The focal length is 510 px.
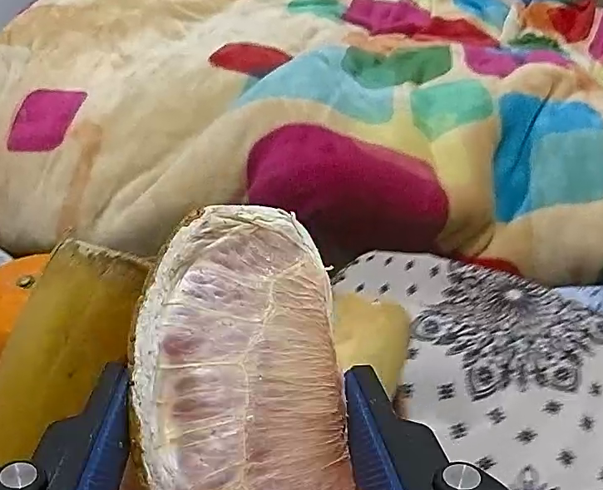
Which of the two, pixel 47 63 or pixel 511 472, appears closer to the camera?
pixel 511 472

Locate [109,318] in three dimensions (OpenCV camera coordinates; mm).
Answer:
(-54, 21, 138)

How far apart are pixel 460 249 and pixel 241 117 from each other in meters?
0.20

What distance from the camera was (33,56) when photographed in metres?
0.56

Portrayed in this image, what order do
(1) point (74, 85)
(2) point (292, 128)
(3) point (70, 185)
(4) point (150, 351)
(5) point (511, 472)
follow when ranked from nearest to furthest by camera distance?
(4) point (150, 351)
(5) point (511, 472)
(2) point (292, 128)
(3) point (70, 185)
(1) point (74, 85)

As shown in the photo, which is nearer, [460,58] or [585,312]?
[585,312]

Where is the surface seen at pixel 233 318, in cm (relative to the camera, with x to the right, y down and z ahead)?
(-1.5, 1.6, 11.3)

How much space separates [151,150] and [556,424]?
1.269 ft

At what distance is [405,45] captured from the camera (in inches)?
23.74

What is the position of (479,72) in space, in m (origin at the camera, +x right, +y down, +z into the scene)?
(0.188, -0.177, 0.492)

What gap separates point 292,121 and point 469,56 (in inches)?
10.96

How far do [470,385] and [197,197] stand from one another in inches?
10.43

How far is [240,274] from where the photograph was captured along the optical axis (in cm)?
11.9

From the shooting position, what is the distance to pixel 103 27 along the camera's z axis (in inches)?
23.32

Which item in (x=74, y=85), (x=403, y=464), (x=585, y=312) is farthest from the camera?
(x=74, y=85)

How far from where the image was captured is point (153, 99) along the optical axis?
46.8cm

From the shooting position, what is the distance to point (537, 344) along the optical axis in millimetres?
200

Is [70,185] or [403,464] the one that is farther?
[70,185]

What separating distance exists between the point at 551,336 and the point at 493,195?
0.703 ft

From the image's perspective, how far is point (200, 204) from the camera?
390mm

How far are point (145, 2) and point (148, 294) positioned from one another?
68.3cm

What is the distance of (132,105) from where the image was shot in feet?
1.53

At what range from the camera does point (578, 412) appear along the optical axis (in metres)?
0.17
